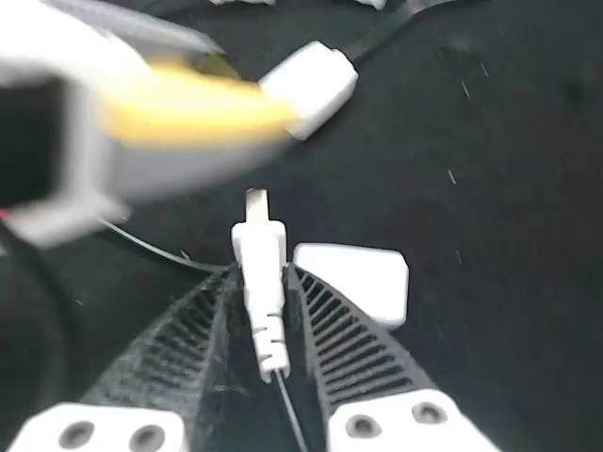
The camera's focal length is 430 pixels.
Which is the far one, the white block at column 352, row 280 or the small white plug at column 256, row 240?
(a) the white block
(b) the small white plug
a
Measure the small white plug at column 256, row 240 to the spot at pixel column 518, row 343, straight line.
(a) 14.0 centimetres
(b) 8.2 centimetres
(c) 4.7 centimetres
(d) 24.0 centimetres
a
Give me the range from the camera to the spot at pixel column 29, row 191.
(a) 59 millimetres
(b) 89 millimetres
b
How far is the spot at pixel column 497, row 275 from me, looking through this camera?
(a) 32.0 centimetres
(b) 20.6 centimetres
b
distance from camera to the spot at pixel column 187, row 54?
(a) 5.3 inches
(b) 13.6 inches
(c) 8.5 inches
a
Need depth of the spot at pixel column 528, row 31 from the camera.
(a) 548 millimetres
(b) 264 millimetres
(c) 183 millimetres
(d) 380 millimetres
b
